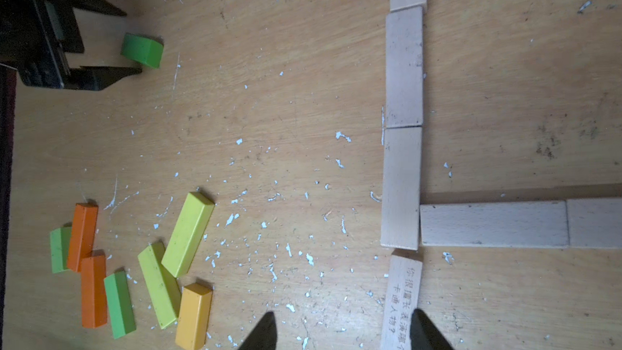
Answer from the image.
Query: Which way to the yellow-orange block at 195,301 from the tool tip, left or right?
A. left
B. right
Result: A
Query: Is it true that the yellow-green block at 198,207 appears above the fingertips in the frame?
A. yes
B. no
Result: A
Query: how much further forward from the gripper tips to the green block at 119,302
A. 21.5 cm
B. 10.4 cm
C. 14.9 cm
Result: C
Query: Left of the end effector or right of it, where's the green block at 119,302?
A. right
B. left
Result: B
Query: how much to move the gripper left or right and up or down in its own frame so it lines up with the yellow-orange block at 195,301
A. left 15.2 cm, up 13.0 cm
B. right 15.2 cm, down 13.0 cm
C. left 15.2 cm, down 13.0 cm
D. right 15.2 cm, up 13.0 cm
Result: C
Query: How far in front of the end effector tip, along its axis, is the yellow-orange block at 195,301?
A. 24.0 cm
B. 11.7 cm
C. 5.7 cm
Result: B
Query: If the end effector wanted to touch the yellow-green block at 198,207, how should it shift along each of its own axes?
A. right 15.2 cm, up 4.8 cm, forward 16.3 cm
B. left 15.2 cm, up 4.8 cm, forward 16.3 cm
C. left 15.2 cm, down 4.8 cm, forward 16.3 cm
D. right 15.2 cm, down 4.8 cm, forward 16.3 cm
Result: C
